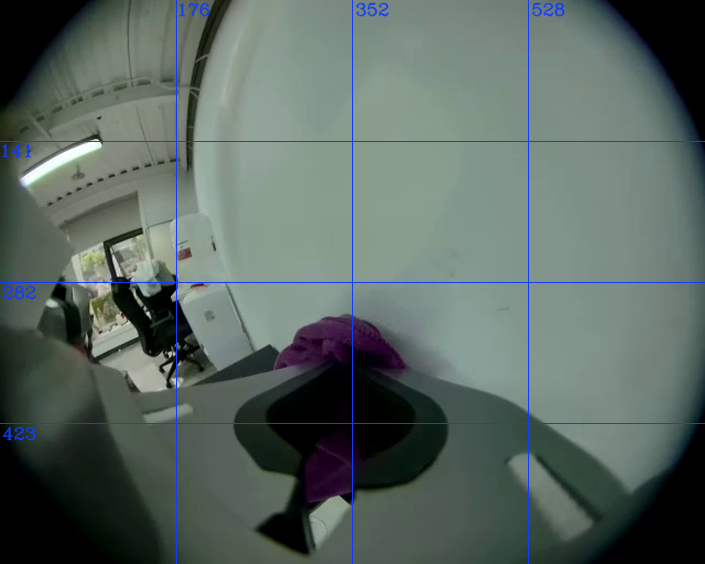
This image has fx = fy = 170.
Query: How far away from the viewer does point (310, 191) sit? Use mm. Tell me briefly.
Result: Roughly 130 mm from the viewpoint.
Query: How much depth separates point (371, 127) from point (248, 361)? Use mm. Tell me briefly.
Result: Roughly 297 mm.
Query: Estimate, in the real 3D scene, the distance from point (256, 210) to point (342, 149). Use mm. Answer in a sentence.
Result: It comes to 183 mm.
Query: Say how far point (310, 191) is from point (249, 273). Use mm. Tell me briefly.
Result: Approximately 313 mm.
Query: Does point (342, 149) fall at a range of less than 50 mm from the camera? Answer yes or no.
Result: No.
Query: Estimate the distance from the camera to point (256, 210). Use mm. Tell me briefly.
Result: Approximately 218 mm.
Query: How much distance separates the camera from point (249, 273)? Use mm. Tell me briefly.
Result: Maybe 356 mm.
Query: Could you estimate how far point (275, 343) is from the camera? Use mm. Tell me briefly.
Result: Roughly 407 mm.
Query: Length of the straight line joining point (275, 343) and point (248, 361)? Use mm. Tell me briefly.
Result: Close to 93 mm.
